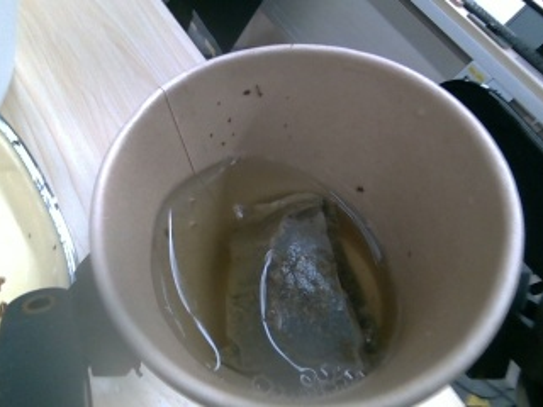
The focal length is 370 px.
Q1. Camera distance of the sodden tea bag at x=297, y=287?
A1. 9.0 cm

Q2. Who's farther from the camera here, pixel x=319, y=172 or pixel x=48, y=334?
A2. Pixel x=319, y=172

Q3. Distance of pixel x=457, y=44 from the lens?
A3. 132.1 cm

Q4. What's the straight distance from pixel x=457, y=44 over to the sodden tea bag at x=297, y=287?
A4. 150.2 cm

